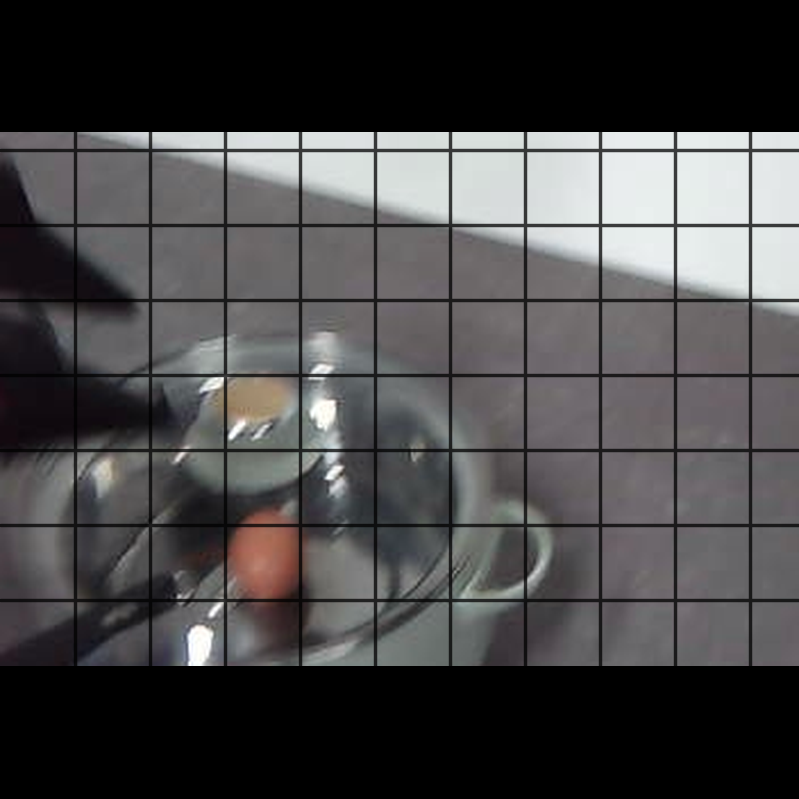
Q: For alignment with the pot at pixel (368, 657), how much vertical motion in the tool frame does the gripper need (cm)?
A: Looks like 21.0 centimetres down.
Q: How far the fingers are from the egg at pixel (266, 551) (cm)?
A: 43.4 centimetres, roughly.
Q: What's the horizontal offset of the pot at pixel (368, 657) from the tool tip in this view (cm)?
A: Probably 8.1 centimetres to the left.
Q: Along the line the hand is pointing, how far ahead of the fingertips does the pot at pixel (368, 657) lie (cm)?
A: Close to 28.6 centimetres.
